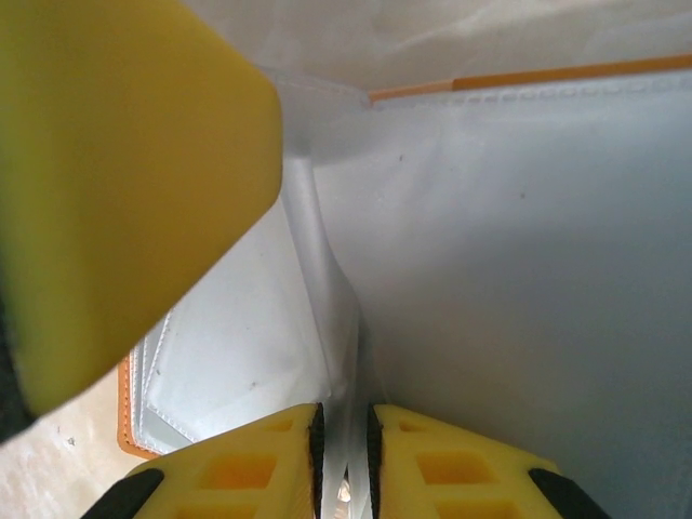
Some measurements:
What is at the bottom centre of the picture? It is a pair of yellow gripper fingers with black tips.
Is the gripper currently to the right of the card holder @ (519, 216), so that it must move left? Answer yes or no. No
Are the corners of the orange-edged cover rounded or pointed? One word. Rounded
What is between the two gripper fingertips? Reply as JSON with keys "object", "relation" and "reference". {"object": "clear plastic sleeve", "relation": "between", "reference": "gripper fingertips"}
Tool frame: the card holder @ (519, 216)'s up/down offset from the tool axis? Up 47 millimeters
